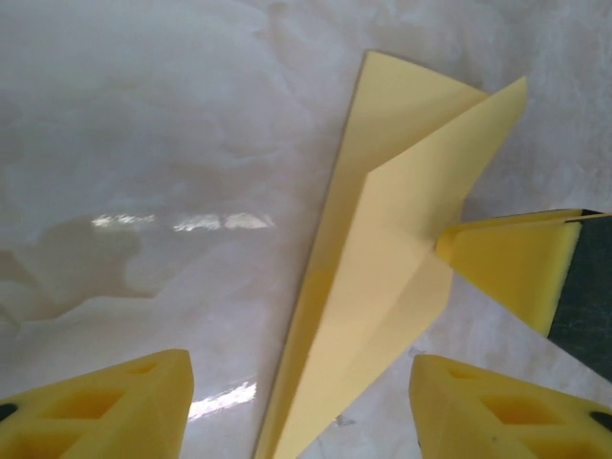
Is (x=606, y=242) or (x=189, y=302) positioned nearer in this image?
(x=606, y=242)

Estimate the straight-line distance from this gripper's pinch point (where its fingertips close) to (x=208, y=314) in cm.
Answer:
4.9

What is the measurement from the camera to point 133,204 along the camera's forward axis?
114mm

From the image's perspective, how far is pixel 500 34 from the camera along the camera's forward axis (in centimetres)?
22.6

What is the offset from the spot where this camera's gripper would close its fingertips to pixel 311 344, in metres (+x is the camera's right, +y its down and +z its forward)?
(0.004, 0.009, 0.051)

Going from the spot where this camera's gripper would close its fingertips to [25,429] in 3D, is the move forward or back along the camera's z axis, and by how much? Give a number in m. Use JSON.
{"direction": "back", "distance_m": 0.037}

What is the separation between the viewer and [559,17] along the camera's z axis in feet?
0.89

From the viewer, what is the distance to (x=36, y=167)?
0.327ft

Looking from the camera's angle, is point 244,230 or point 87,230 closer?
point 87,230

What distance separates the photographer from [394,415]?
18.8cm

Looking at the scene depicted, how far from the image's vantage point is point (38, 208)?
100 millimetres

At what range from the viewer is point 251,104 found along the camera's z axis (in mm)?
134

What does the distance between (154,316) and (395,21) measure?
0.16 m

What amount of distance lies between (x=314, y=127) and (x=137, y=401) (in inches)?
4.57

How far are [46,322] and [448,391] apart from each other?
0.10 metres

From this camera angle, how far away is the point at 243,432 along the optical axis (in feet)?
0.46

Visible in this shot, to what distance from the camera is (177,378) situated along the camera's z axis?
83mm

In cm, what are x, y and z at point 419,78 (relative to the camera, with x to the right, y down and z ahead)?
(5.8, -7.4, 18.1)

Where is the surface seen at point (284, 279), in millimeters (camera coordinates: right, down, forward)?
(-6, 18, 147)

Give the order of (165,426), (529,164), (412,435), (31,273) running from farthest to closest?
1. (529,164)
2. (412,435)
3. (31,273)
4. (165,426)

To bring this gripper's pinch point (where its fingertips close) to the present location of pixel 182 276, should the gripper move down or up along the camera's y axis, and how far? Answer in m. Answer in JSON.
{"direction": "up", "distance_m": 0.020}

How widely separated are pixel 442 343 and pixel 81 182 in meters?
0.19

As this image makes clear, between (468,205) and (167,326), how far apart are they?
0.17 m

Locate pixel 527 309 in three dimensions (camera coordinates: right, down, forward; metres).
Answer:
(0.064, 0.022, 0.105)

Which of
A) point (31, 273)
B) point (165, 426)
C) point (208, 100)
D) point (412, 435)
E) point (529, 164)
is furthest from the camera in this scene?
point (529, 164)

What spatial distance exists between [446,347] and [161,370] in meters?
0.18
